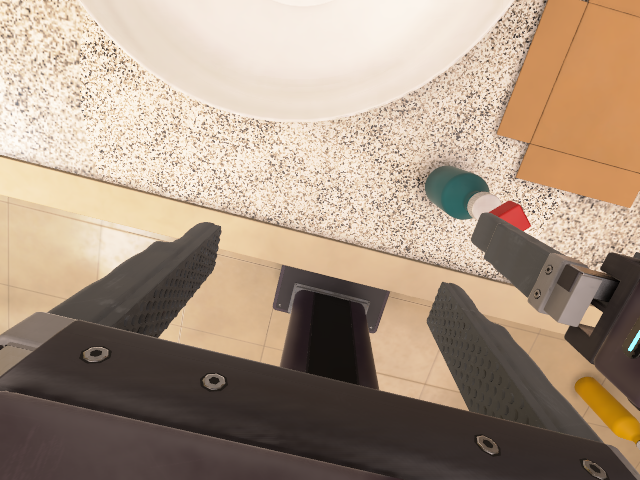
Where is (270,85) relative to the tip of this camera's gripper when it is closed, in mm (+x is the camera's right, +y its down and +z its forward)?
(-66, -212, 281)

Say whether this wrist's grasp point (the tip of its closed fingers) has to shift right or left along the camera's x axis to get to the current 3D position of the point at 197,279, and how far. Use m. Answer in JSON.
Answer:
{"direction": "left", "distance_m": 0.055}

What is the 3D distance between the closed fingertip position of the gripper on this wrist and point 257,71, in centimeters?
37.9

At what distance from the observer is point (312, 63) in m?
0.476

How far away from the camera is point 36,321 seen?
0.266 feet

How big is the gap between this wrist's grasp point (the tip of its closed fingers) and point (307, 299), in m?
1.056

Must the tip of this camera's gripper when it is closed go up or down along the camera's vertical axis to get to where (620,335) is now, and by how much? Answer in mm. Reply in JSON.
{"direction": "down", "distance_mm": 21}

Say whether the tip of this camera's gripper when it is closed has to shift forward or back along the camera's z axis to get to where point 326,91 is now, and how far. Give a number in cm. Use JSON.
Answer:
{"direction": "forward", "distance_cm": 27.2}

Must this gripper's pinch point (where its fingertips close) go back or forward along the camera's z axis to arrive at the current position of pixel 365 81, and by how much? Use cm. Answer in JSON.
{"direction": "forward", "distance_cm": 26.5}

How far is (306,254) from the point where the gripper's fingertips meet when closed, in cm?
39.8

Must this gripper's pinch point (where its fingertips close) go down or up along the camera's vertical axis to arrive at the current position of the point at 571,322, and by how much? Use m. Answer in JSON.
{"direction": "down", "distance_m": 0.019}

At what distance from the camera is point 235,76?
0.461 m

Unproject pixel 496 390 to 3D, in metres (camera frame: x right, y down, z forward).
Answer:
(0.057, 0.048, 0.118)

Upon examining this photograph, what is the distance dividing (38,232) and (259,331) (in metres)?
1.005

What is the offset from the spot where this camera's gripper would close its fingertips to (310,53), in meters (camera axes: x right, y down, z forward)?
(-0.016, -0.258, 0.293)

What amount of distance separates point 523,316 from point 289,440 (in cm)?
64.7

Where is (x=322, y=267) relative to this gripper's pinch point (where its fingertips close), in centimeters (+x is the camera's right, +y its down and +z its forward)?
(0.0, 2.6, 40.3)

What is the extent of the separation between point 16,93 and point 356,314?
0.989 m

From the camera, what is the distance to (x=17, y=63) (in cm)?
52.1

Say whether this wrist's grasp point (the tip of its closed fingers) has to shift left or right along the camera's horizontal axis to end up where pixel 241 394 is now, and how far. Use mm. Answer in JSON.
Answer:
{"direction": "left", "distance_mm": 17}
